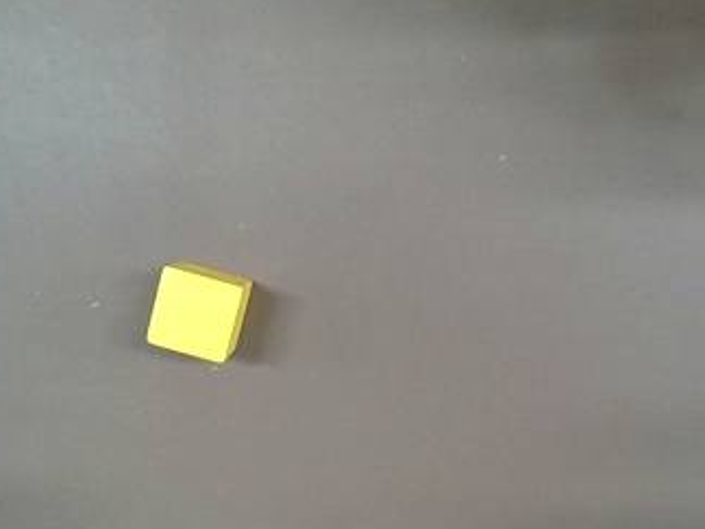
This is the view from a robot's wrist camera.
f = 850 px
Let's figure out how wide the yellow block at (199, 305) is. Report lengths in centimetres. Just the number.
5.4

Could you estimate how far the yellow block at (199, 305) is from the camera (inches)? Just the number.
20.1

